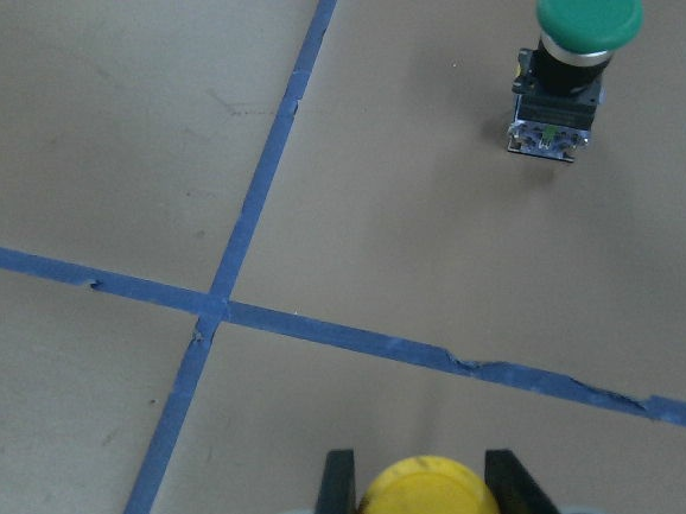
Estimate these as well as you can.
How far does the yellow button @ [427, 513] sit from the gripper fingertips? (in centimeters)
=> 2.6 cm, roughly.
